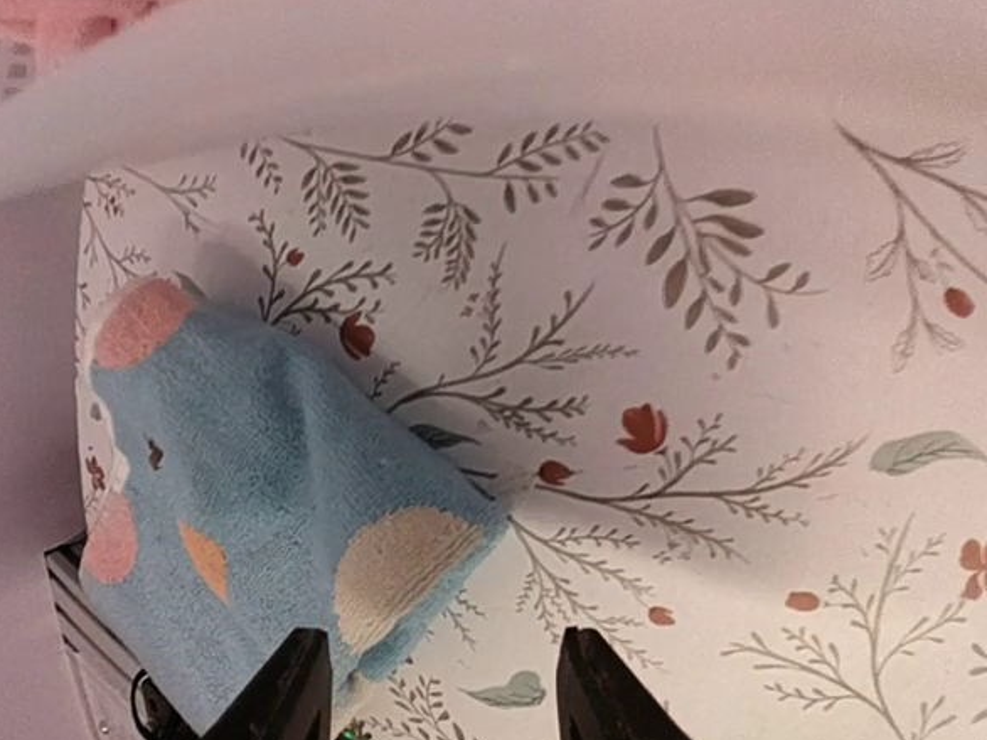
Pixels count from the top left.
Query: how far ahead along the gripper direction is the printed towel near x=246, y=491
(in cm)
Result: 5.3
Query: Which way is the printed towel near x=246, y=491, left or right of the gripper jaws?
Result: left
